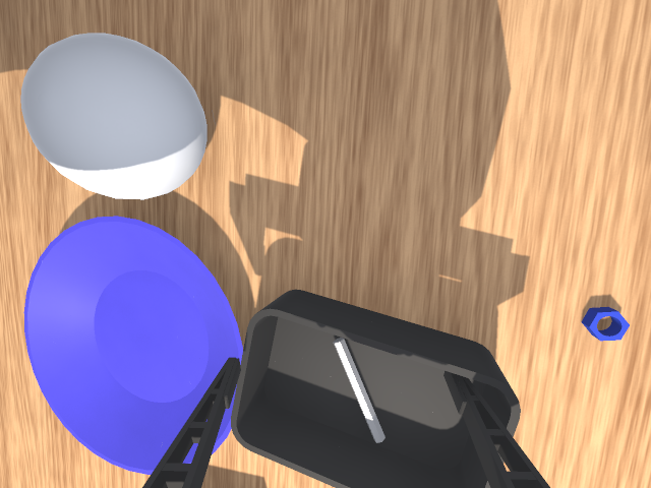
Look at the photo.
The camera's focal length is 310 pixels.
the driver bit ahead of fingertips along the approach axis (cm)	1
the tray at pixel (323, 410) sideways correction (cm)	left by 1
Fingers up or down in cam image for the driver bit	down
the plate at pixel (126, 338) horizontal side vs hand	left
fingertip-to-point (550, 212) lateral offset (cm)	right by 9
